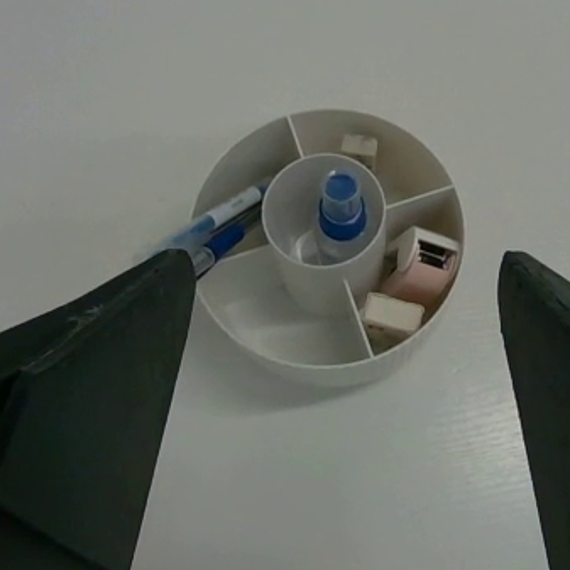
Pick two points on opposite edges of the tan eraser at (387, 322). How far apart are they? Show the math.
True size ≈ 2.8 cm
Endpoints: (362, 315), (416, 331)
Apparent size = √((416 − 362)² + (331 − 315)²) = 56 px
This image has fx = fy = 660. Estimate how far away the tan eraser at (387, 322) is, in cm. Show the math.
Distance = focal length × true size / apparent size = 660 × 2.8 / 56 = 33.0 cm
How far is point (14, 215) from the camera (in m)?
0.456
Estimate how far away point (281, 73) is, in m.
0.505
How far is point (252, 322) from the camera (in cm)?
41.5
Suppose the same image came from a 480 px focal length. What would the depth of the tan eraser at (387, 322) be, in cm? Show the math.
Distance = focal length × true size / apparent size = 480 × 2.8 / 56 = 24.0 cm
